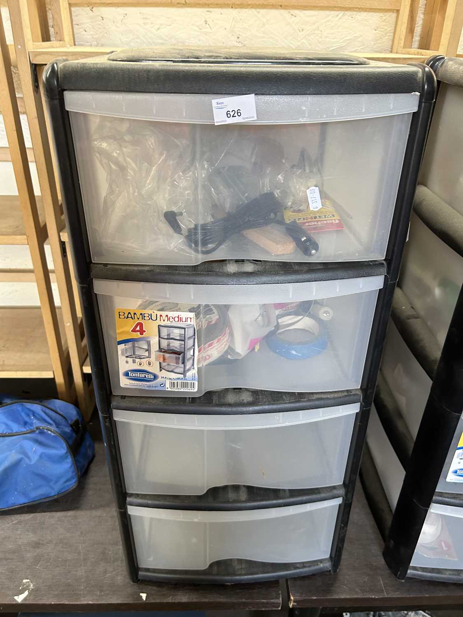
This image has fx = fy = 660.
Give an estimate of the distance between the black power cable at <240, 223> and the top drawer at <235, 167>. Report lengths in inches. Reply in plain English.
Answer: roughly 2.8 in
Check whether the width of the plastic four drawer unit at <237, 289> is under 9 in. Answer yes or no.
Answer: no
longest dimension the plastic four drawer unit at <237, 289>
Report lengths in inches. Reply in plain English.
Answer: 27.0 in end to end.
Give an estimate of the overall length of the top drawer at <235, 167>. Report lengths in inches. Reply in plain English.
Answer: Approximately 15.5 in.
